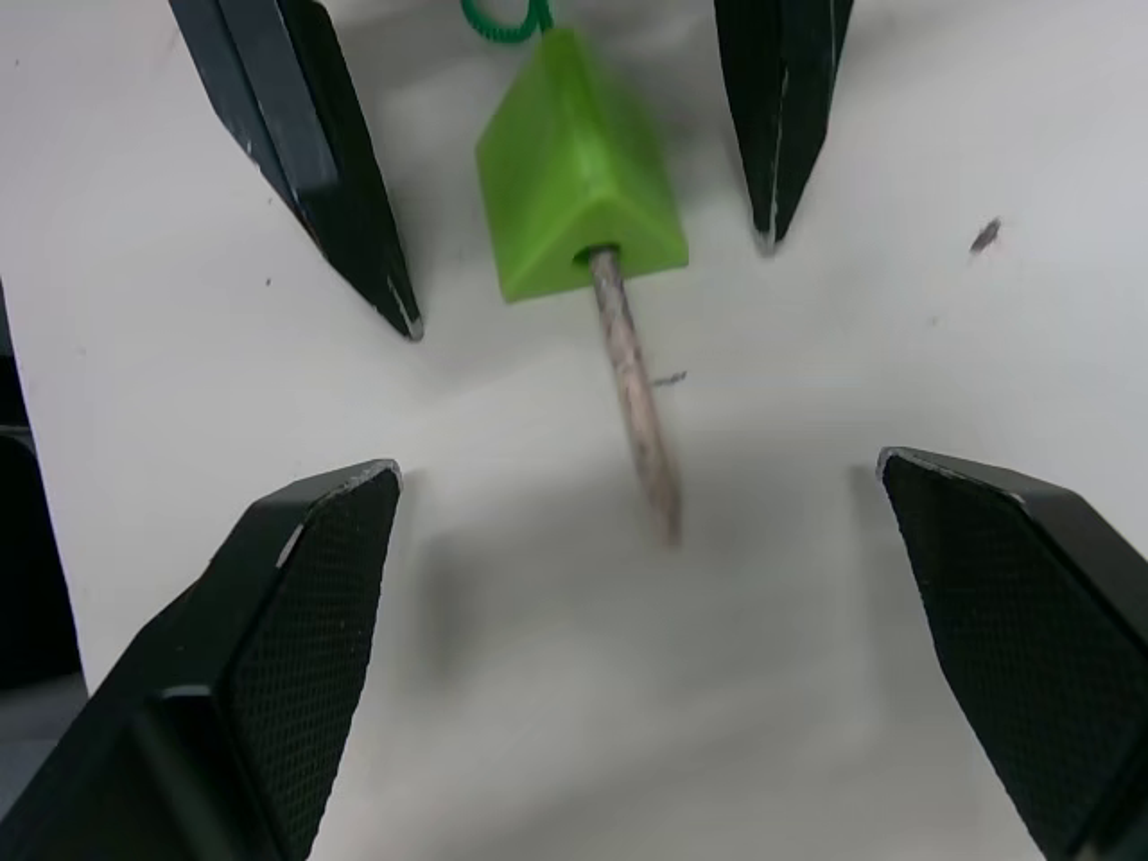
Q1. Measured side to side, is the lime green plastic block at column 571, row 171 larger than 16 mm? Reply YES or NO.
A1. YES.

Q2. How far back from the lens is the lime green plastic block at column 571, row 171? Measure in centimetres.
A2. 9.6 cm.

